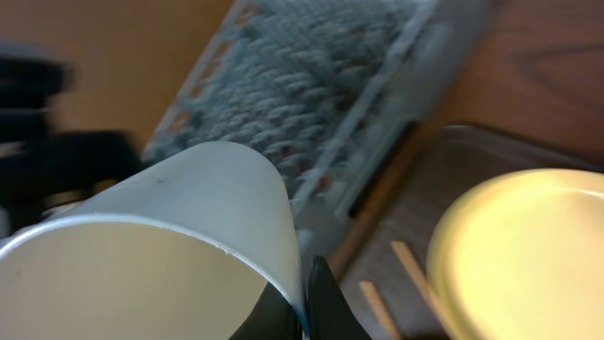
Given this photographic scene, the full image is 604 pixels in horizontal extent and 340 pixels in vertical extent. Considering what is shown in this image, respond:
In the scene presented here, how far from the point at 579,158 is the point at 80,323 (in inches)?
14.53

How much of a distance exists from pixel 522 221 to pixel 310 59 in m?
0.410

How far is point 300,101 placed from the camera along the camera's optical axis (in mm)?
537

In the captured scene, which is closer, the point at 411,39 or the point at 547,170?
the point at 547,170

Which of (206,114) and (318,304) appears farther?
(206,114)

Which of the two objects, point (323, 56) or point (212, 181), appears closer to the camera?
point (212, 181)

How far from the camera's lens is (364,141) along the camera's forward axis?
36.0 centimetres

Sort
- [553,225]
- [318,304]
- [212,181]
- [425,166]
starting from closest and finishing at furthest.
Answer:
[318,304]
[212,181]
[553,225]
[425,166]

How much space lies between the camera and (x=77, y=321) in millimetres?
100

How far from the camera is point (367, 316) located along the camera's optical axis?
13.67 inches

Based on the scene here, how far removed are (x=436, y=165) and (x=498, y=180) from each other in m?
0.074

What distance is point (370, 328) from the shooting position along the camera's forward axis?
340 mm

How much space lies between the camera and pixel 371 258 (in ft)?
1.207

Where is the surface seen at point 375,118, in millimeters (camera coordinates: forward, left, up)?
(355, -84, 59)

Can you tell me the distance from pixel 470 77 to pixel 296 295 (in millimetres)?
392

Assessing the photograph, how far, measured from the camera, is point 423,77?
14.40 inches

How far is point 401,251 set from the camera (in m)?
0.349

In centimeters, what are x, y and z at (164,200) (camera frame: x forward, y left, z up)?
(7.4, 3.3, -0.7)

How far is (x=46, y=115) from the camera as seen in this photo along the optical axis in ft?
0.745

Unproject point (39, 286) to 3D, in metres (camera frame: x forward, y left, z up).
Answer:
(0.092, 0.079, -0.035)

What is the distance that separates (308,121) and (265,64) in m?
0.216

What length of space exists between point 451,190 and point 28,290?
1.137 ft

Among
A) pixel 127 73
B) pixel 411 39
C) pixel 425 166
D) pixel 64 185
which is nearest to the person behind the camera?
pixel 64 185
